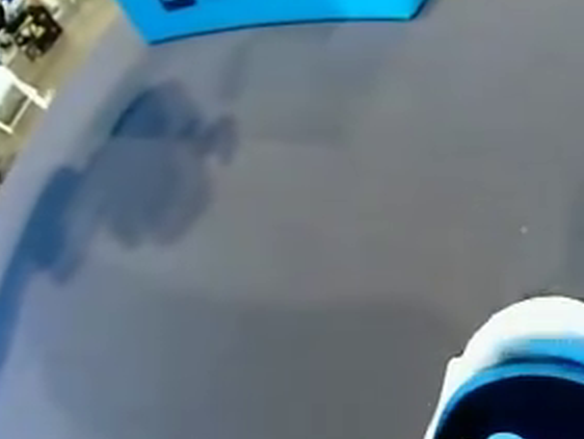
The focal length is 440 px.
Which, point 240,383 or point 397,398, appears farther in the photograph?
point 240,383

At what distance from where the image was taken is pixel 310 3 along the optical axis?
37.2cm

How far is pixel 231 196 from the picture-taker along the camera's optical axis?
0.316 meters

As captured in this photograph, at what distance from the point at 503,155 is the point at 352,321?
134 mm

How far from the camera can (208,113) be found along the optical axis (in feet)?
1.254

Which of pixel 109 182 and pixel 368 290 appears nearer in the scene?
pixel 368 290

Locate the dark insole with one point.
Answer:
(535, 435)

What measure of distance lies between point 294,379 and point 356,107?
18.9 cm

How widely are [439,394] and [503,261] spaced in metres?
0.078

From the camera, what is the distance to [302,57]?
36.6 cm

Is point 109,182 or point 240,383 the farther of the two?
point 109,182

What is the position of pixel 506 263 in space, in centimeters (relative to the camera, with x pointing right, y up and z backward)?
(11.1, -2.2, -20.7)

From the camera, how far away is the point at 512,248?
0.688ft

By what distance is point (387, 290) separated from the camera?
230mm

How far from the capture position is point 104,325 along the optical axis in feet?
1.056

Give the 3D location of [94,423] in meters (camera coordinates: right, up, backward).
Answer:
(-0.165, -0.138, -0.287)

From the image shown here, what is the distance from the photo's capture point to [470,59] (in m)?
0.289

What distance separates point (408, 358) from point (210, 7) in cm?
40.0
